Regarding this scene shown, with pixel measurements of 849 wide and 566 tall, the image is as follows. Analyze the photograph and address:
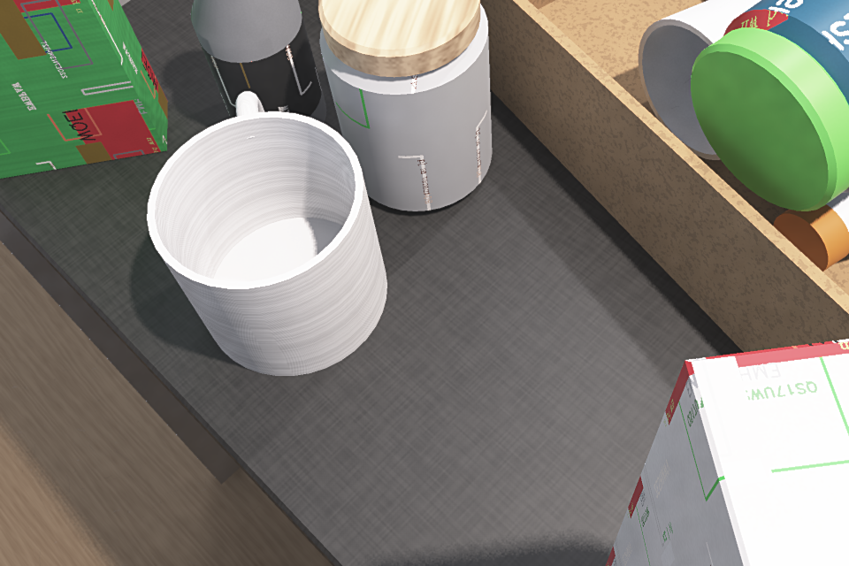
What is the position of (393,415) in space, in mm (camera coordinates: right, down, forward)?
(-14, 57, 377)

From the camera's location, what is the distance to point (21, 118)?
431 mm

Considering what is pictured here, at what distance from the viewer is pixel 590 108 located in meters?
0.385

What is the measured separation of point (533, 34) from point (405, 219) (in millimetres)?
106

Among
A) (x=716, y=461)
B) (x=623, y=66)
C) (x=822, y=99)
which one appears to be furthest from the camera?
(x=623, y=66)

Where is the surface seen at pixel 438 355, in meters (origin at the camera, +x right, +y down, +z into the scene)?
(0.006, 0.032, 0.390)

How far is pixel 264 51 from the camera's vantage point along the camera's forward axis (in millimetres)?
401

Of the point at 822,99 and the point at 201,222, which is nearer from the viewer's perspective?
the point at 822,99

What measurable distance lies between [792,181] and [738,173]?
3.4 centimetres

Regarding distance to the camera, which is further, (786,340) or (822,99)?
(786,340)

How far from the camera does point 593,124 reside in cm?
38.9

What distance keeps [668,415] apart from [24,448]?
1199 millimetres

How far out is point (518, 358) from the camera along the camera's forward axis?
38.6cm

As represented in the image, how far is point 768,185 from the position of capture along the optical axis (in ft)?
1.138

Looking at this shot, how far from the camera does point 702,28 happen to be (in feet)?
1.238

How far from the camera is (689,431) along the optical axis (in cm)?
15.2

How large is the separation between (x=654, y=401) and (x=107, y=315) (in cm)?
25.6

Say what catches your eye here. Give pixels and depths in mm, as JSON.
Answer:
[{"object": "mug", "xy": [268, 226], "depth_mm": 430}]
